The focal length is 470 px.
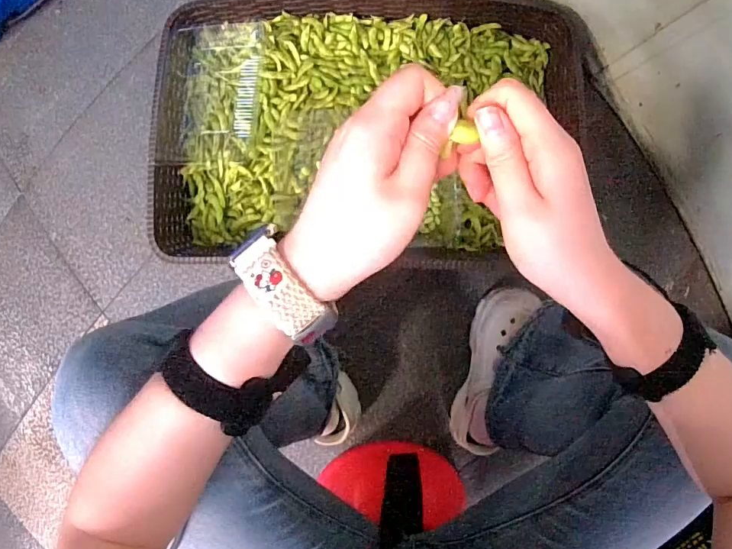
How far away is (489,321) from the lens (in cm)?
66.9

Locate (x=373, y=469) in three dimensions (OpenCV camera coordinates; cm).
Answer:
(1.2, 30.6, 69.4)

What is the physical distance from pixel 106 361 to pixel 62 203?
0.636 metres

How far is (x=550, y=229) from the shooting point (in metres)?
0.202

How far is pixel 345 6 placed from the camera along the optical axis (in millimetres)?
616

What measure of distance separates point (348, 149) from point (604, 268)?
135 mm

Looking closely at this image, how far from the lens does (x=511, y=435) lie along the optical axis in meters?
0.544

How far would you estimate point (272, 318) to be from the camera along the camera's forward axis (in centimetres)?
21.2

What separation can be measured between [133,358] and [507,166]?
24.6 centimetres

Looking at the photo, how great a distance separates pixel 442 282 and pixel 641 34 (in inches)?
19.19

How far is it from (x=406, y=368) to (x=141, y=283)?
46.6cm

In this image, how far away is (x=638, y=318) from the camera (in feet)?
0.699

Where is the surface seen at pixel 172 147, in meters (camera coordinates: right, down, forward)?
(-0.291, -0.196, 0.650)

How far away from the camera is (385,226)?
0.652 feet

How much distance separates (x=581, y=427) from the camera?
14.87 inches

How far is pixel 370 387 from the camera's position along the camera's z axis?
0.737 meters

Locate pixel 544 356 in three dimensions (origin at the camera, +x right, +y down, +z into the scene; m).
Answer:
(0.224, 0.100, 0.550)

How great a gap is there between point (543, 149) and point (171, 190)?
0.584 metres
